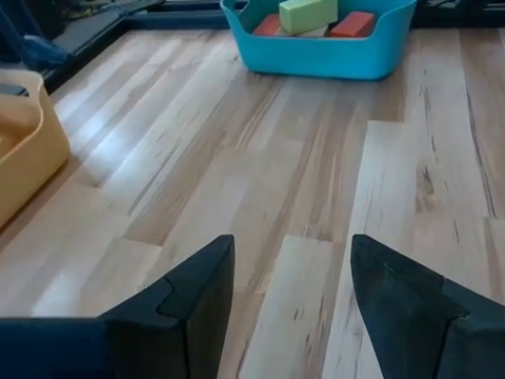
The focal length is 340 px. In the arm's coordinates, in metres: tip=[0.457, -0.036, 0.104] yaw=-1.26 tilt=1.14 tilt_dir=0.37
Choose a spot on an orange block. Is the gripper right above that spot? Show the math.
Orange block: pixel (355, 26)
Where the gripper would land: (311, 369)
Error right in the image: about 0.084 m
Error up in the image: about 0.340 m
Image right, in the arm's axes = (cos(yaw), sin(yaw)) = (cos(-1.26), sin(-1.26)) = (0.306, -0.952)
Image up, in the arm's axes = (-sin(yaw), cos(yaw)) = (0.952, 0.306)
Move = error right * image right + error up * image up = 0.084 * (0.306, -0.952) + 0.340 * (0.952, 0.306) = (0.349, 0.024) m
Target = tip + move = (0.457, -0.036) + (0.349, 0.024) = (0.806, -0.012) m
Distance to move = sqrt(0.349^2 + 0.024^2) = 0.350 m
Lined up (within 0.02 m)? 0.350 >= 0.02, so no
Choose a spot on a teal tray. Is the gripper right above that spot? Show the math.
Teal tray: pixel (348, 58)
Where the gripper would land: (311, 369)
Error right in the image: about 0.065 m
Error up in the image: about 0.275 m
Image right, in the arm's axes = (cos(yaw), sin(yaw)) = (cos(-1.26), sin(-1.26)) = (0.306, -0.952)
Image up, in the arm's axes = (-sin(yaw), cos(yaw)) = (0.952, 0.306)
Move = error right * image right + error up * image up = 0.065 * (0.306, -0.952) + 0.275 * (0.952, 0.306) = (0.282, 0.022) m
Target = tip + move = (0.457, -0.036) + (0.282, 0.022) = (0.739, -0.014) m
Distance to move = sqrt(0.282^2 + 0.022^2) = 0.283 m
Lined up (within 0.02 m)? 0.283 >= 0.02, so no
